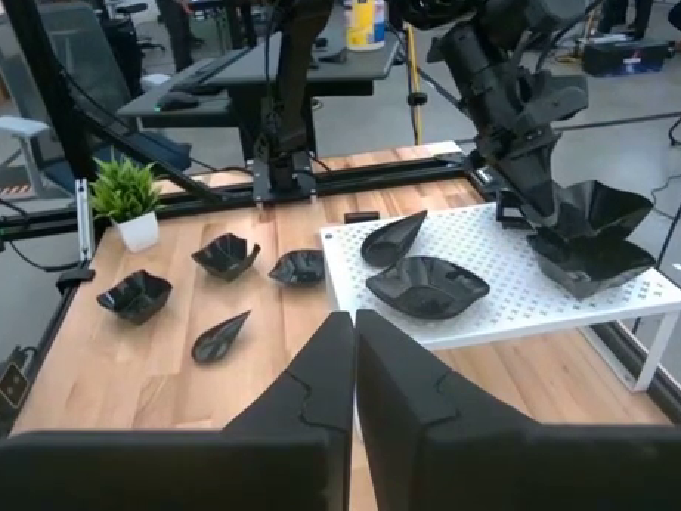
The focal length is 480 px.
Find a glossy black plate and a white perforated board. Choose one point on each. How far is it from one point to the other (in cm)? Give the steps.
Glossy black plate: pixel (426, 287), depth ≈ 44.4 cm
White perforated board: pixel (528, 306), depth ≈ 45.0 cm
Gap across the image ≈ 10.0 cm
Depth gap = 45.0 − 44.4 = 0.6 cm
Distance = √(gap across the image² + depth gap²) = √(10.0² + 0.6²) = 10.0 cm
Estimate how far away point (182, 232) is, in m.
0.884
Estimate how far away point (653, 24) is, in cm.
433.4
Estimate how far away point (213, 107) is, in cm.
128.6
